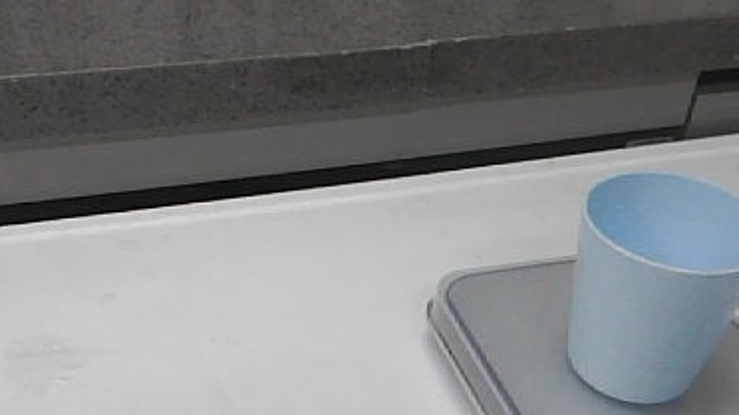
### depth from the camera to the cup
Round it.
44 centimeters

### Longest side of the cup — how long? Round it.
10 centimeters

